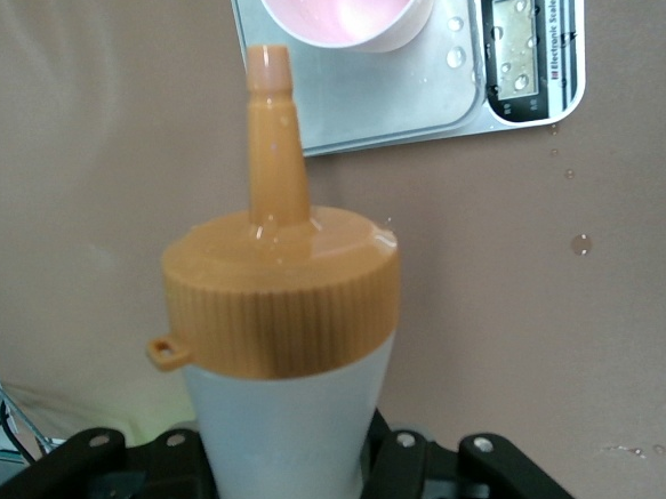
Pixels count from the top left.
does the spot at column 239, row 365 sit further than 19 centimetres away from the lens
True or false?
false

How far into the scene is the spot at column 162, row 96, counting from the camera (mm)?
Depth: 354 millimetres.

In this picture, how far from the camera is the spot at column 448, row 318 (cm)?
32.4 centimetres from the camera.

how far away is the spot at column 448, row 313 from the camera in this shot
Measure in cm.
It's roughly 32.3 centimetres from the lens.

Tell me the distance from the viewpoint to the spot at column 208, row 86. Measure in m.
Looks like 0.337 metres.

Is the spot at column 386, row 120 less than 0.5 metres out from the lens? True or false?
true

